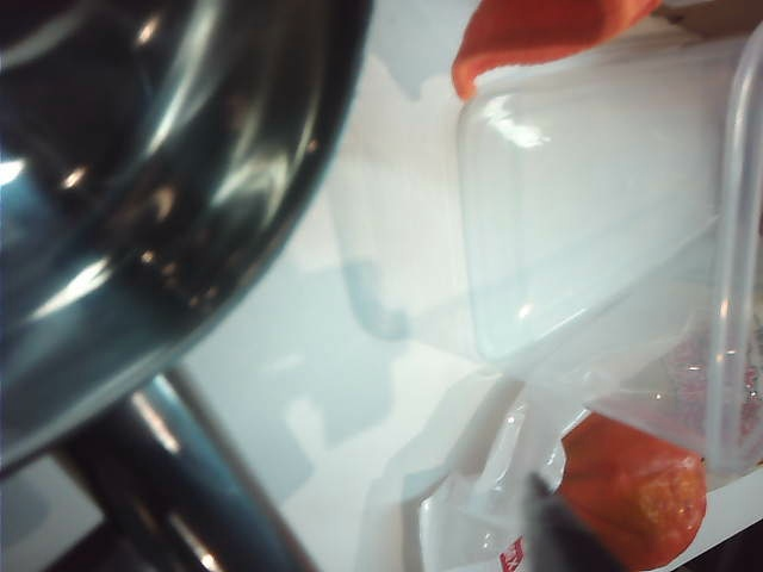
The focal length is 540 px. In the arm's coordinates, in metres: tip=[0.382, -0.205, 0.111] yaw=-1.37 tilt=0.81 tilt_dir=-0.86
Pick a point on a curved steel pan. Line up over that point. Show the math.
Curved steel pan: at (144, 179)
Where the gripper would land: (167, 386)
Error right in the image ≈ -0.005 m
Error up in the image ≈ 0.057 m
Image right, in the arm's axes = (cos(yaw), sin(yaw)) = (cos(-1.37), sin(-1.37)) = (0.199, -0.980)
Image up, in the arm's axes = (-sin(yaw), cos(yaw)) = (0.980, 0.199)
Move = error right × image right + error up × image up = -0.005 × (0.199, -0.980) + 0.057 × (0.980, 0.199) = (0.055, 0.016) m
Target = tip + move = (0.382, -0.205) + (0.055, 0.016) = (0.437, -0.189) m
Distance to move = √(0.055² + 0.016²) = 0.057 m
Already lined up (within 0.02 m)? 0.057 ≥ 0.02, so no
